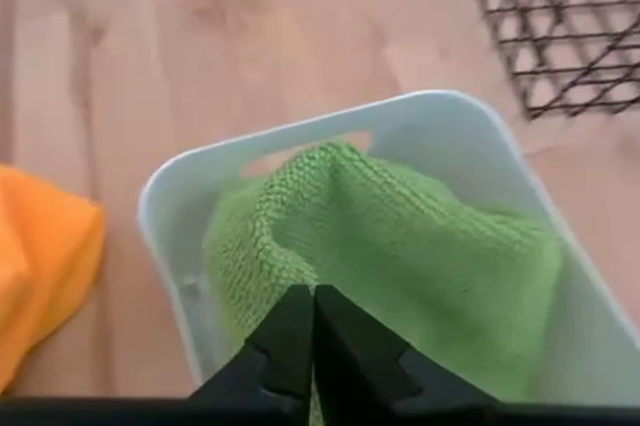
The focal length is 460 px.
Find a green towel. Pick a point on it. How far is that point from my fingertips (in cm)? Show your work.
Where the fingertips would meet: at (316, 300), depth ~ 10.9 cm
Green towel: at (346, 222), depth ~ 14.0 cm
Forward = object depth - fingertip depth = 14.0 - 10.9 = 3.1 cm
Right of the fingertips ~ 1.2 cm
Down from the fingertips ~ -1.8 cm
Straight-line distance = sqrt(forward**2 + right**2 + down**2) = sqrt(3.1**2 + 1.2**2 + (-1.8)**2) = 3.8 cm
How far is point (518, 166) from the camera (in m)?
0.148
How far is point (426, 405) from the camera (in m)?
0.057
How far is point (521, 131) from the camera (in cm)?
26.5
